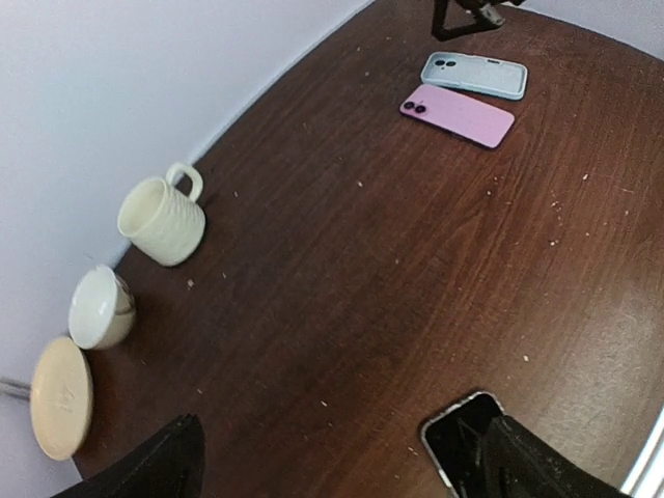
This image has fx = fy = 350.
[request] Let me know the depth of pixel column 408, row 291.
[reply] About 34.1 cm from the camera.
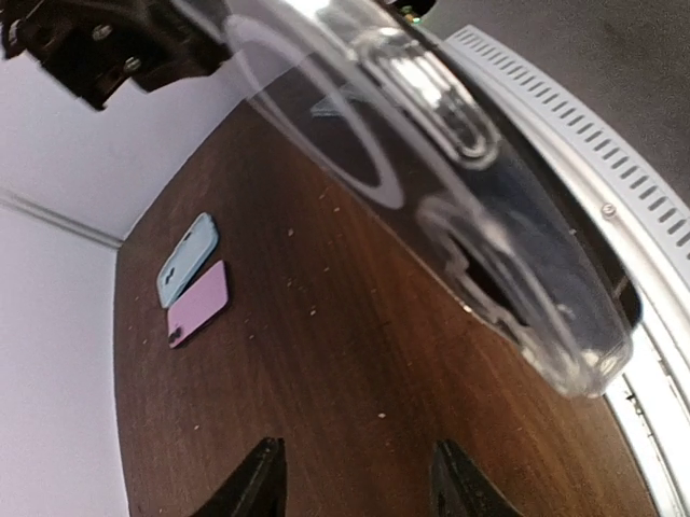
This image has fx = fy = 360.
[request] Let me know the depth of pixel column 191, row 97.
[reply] About 61.2 cm from the camera.
